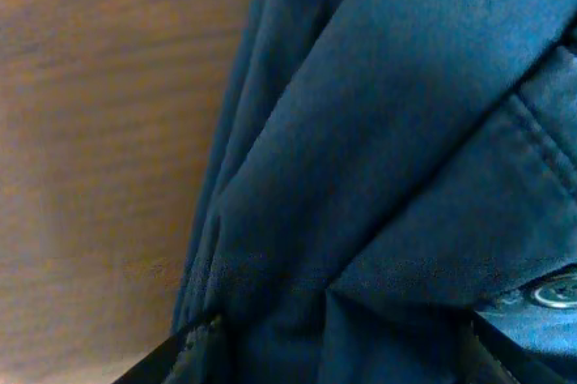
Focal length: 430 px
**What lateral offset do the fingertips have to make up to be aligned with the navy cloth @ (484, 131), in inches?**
Right by 1.3 in.

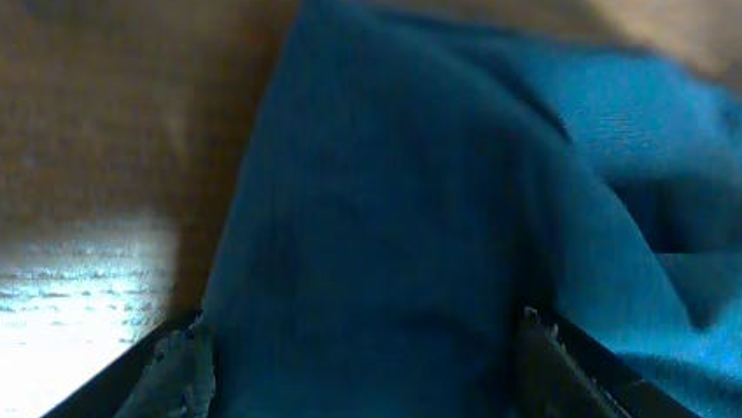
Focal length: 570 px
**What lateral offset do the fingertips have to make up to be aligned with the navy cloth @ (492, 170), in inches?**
Right by 1.2 in.

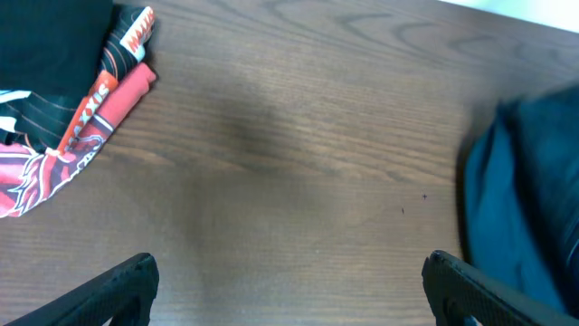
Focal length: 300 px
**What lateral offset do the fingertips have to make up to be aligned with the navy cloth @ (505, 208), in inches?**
Right by 10.3 in.

